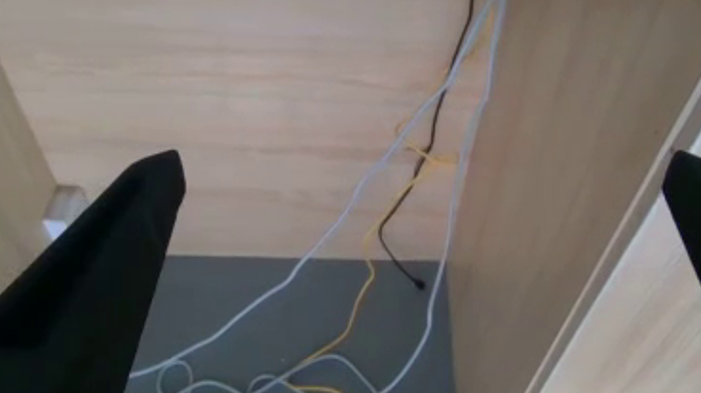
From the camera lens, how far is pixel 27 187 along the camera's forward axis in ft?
3.524

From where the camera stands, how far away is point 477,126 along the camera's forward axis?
1008 mm

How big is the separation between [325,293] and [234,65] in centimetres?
50.4

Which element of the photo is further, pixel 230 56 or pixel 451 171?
pixel 451 171

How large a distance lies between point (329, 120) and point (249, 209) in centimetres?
27.4

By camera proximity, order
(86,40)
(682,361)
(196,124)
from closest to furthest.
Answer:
1. (682,361)
2. (86,40)
3. (196,124)

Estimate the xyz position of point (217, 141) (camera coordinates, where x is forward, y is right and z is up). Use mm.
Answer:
(1089, -222, 93)

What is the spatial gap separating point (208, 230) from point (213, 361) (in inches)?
9.92

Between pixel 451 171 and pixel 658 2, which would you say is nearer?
pixel 658 2

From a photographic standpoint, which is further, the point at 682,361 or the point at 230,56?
the point at 230,56

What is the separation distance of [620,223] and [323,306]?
834 millimetres

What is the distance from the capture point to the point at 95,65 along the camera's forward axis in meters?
0.985

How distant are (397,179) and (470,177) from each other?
0.135 meters

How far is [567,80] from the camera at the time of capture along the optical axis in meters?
0.617

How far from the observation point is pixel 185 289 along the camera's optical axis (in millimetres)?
1279

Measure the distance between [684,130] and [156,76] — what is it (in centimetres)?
80.2

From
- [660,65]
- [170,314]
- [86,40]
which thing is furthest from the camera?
[170,314]

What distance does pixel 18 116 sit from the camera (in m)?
1.041

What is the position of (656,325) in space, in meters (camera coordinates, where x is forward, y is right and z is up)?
(0.547, 0.271, -0.114)

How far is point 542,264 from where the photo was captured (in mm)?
671

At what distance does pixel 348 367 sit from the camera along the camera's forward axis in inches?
46.11

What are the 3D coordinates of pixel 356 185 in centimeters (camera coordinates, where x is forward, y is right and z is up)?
(115.0, 1.3, 2.0)

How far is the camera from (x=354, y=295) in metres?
1.263
